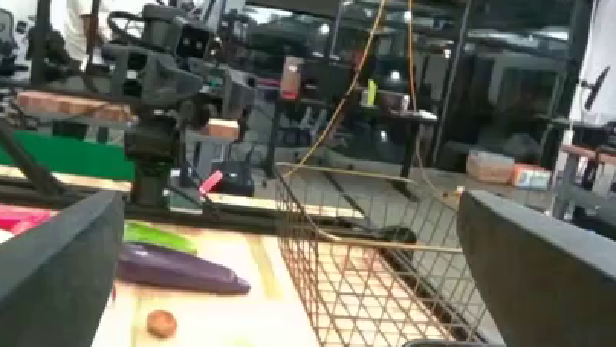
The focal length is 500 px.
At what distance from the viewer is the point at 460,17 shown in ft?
16.45

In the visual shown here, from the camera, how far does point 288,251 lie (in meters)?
0.73

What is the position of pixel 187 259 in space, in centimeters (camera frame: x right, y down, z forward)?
(-13.7, 9.6, 56.1)

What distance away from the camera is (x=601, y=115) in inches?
184.22

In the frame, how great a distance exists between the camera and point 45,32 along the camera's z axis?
6.142 feet

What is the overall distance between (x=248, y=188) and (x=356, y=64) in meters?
2.68

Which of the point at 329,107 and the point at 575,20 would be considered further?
the point at 575,20

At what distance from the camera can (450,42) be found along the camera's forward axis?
505.9 centimetres

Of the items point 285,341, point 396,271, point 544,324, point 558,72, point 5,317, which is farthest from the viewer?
point 558,72

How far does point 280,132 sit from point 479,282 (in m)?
4.68

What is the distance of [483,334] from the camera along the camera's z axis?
572 millimetres

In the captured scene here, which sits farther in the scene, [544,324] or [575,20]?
[575,20]

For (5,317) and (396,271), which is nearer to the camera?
(5,317)

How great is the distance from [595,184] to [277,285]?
3.83 metres

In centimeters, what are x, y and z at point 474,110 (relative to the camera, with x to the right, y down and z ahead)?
(172.1, -66.5, 535.1)

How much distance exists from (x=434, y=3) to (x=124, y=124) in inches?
158.47

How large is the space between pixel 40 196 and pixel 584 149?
3.79 meters

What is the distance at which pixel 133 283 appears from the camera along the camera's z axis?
0.55 metres

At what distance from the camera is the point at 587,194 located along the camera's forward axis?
357.2 cm

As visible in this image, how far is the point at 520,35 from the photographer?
17.145 feet

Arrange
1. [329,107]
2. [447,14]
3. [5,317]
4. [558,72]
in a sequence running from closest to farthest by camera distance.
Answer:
[5,317], [329,107], [447,14], [558,72]

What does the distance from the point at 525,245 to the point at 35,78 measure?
81.36 inches

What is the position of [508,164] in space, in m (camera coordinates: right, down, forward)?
(2.144, -0.113, 5.622)
